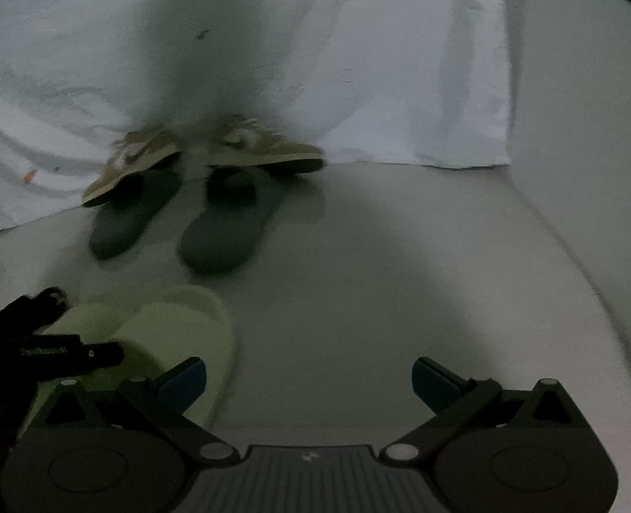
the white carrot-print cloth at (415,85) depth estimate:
51.4 cm.
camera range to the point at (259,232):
43.2 cm.
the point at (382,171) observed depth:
59.5 cm.
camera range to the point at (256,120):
54.0 cm.
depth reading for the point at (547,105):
36.7 cm.
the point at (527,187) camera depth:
48.2 cm.
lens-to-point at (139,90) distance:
51.5 cm.
